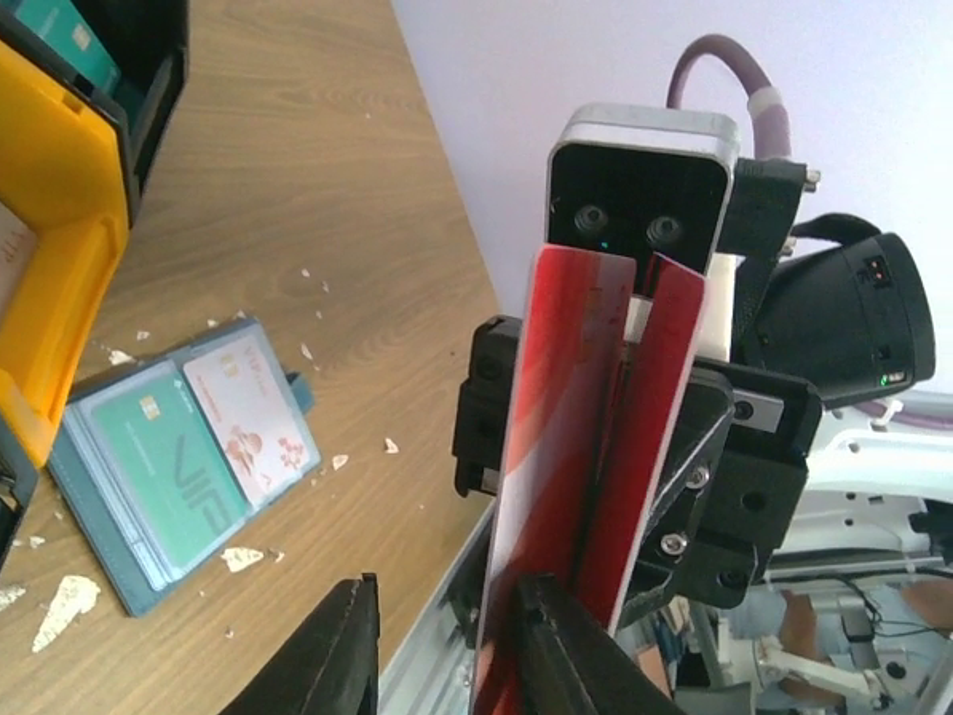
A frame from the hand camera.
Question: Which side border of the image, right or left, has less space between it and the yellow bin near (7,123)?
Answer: left

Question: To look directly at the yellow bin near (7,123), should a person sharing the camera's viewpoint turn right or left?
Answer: left

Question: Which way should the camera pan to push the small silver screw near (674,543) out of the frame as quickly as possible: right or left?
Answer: left

